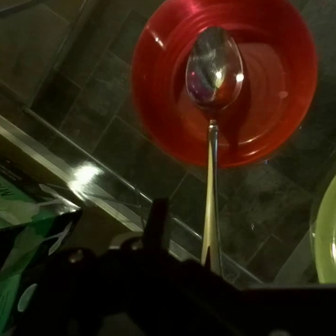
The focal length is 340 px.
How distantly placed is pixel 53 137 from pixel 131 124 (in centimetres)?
29.0

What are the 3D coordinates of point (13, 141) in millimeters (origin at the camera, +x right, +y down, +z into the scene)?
(-505, -88, 1180)

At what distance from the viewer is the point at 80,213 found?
0.984 feet

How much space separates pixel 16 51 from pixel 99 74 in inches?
12.93

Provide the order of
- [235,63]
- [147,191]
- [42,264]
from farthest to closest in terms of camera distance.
[147,191] → [42,264] → [235,63]

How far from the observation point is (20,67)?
1243mm

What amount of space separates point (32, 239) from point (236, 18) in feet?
0.714

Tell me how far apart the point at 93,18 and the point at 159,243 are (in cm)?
115.6

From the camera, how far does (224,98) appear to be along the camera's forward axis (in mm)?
244

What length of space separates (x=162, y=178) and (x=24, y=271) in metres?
0.809

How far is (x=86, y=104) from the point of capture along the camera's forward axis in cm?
116.7

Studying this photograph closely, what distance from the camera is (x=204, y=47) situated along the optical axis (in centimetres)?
24.1

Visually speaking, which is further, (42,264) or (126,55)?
(126,55)

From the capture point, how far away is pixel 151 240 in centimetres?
12.2

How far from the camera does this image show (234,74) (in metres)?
0.241

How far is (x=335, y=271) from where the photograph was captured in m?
0.234

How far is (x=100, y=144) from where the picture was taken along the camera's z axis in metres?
1.150

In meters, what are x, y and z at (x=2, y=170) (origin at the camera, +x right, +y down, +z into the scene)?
(-0.136, 0.003, 0.297)

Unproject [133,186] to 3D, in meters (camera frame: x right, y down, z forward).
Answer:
(-0.110, 0.060, 1.099)

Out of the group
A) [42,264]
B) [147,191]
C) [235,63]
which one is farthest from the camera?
[147,191]

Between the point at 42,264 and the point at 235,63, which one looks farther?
the point at 42,264

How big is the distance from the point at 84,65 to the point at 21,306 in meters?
0.988

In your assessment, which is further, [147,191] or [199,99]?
[147,191]
